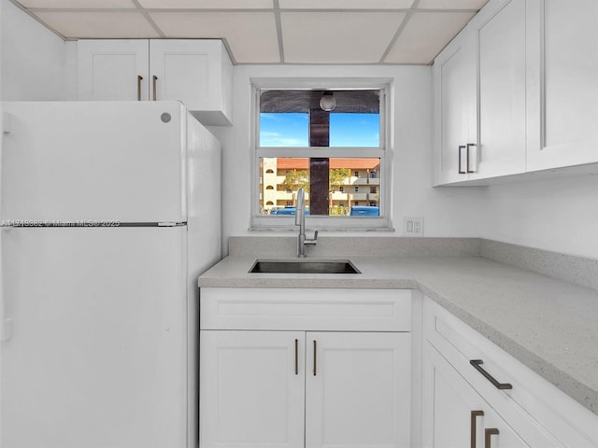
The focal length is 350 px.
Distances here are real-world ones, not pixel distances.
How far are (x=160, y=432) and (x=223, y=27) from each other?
6.04ft

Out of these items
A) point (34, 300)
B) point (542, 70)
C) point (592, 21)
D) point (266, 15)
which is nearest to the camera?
point (592, 21)

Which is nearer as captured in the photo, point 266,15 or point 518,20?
point 518,20

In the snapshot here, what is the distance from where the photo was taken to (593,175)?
52.6 inches

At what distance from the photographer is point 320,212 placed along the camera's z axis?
2.32 metres

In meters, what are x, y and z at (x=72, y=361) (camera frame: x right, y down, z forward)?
(-0.90, 0.55, 1.37)

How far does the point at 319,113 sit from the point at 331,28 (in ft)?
2.12

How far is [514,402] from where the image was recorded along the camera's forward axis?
84cm

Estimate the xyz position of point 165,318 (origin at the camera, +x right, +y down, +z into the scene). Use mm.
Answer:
(-525, 374, 1369)

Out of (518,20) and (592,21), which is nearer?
(592,21)

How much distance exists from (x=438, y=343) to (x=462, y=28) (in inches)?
59.1

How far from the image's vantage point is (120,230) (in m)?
1.35

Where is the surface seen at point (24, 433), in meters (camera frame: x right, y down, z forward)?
(-1.10, 0.84, 1.39)

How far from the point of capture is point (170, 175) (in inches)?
53.2

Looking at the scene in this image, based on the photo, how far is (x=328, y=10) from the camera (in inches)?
61.7

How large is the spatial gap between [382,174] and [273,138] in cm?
76

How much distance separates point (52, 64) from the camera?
181 cm

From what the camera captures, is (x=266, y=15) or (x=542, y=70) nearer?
(x=542, y=70)

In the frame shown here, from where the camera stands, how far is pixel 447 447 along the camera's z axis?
122 cm

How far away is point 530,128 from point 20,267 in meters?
1.97

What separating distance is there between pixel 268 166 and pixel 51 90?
1.24m

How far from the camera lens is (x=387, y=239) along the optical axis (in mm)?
2152

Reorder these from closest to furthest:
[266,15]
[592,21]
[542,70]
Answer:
[592,21] < [542,70] < [266,15]
